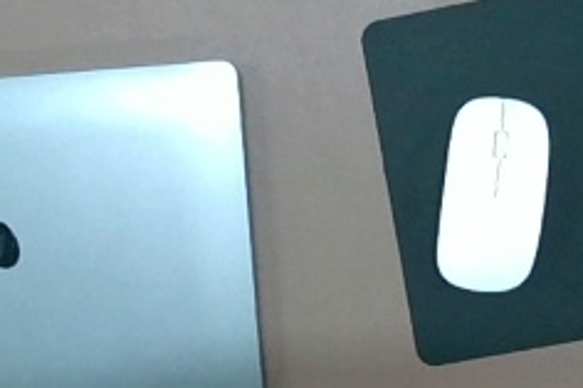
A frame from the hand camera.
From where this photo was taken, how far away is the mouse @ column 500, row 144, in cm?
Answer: 56.1 cm
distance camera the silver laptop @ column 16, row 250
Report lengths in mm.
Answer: 572 mm
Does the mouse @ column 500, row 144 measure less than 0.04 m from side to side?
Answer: nope
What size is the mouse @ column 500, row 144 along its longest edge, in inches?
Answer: 4.6 in
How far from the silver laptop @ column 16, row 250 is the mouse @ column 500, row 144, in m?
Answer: 0.294 m
